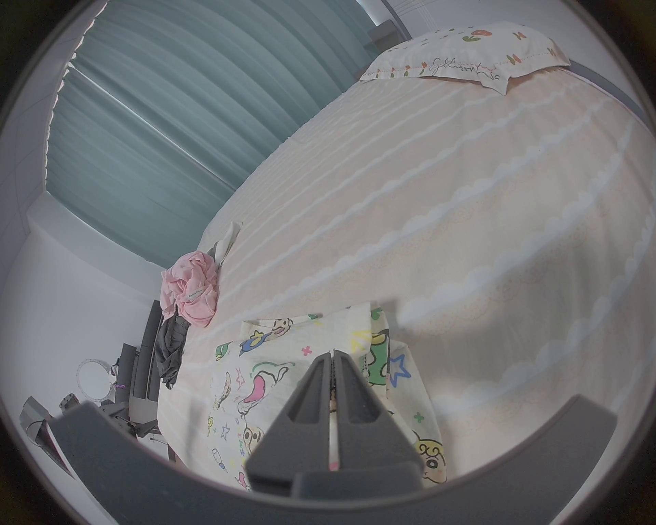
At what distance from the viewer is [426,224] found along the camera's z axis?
159mm

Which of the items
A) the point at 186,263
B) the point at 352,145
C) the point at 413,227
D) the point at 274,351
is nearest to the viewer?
the point at 274,351

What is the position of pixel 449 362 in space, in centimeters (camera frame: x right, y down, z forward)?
(8.7, 7.1, 10.1)

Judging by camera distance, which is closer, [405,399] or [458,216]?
[405,399]

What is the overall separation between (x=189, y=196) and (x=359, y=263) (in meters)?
1.831

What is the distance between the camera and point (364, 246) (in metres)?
0.196

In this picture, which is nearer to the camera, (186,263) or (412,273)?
(412,273)

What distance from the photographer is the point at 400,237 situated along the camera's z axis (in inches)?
6.75

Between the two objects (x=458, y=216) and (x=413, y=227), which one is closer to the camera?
(x=458, y=216)

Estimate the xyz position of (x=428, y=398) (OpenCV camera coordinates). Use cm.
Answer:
(7.2, 9.6, 9.6)

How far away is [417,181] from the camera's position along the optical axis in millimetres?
188

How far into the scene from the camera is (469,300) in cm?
11.0

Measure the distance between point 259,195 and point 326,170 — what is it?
0.363 metres

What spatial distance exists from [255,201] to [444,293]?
0.645 metres

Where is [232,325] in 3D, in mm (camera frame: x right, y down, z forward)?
(-181, 120, 303)

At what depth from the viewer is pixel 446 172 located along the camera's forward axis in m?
0.166

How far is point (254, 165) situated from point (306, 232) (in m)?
1.355

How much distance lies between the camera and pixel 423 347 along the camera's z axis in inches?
4.63

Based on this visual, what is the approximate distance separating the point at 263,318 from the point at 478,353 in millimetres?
259

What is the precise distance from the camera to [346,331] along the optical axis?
0.113m

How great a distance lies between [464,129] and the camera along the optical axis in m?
0.170

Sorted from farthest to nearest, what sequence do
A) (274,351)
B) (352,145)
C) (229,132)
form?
(229,132) > (352,145) > (274,351)

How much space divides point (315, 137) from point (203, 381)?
0.775m
